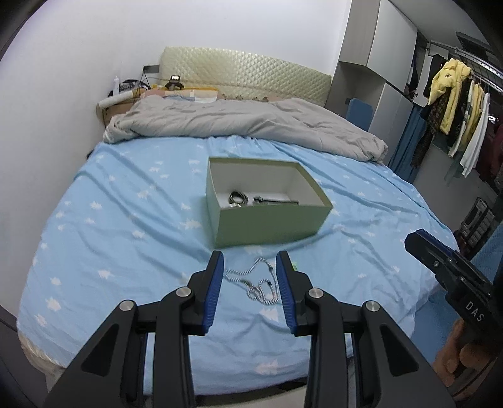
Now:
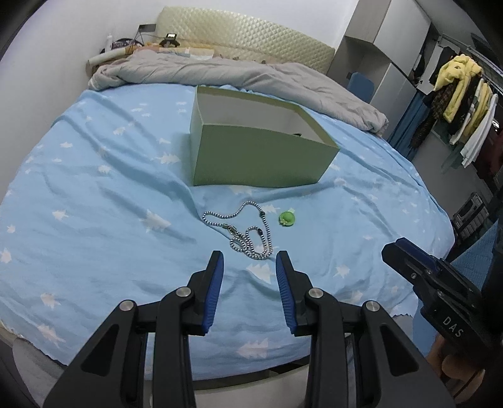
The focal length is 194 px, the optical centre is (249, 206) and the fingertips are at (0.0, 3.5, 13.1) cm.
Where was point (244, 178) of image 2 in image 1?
[255, 239]
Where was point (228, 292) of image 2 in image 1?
[247, 330]
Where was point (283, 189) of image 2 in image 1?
[287, 244]
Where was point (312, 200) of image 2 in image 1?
[313, 249]
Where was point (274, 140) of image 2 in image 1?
[277, 211]
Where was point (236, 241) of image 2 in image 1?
[252, 291]
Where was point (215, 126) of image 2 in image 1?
[230, 209]
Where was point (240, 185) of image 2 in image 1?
[253, 245]
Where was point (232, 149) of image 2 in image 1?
[245, 222]
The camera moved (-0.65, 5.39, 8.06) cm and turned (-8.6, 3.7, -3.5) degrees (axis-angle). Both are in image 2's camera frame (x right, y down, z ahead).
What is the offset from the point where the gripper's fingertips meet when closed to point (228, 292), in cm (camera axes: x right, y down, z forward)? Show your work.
Match in image 1: (247, 330)
Lens distortion: too large to triangulate
Estimated depth ≈ 19.6 cm
Right of the camera ≈ -2.3 cm
Down from the camera ≈ 9.4 cm
Offset = (right, down, depth) − fingertips = (-2.3, 9.4, 19.6) − (0.0, 3.5, 13.1) = (-2.3, 5.9, 6.5) cm
Between the fingers? no
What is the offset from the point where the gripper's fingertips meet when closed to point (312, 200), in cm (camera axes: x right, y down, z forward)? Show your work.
Match in image 1: (313, 249)
Lens distortion: too large to triangulate
Estimated depth ≈ 35.1 cm
Right of the camera ≈ 11.9 cm
Down from the camera ≈ -1.2 cm
Offset = (right, down, depth) − fingertips = (11.9, -1.2, 35.1) − (0.0, 3.5, 13.1) = (11.9, -4.7, 22.0) cm
Between the fingers? no
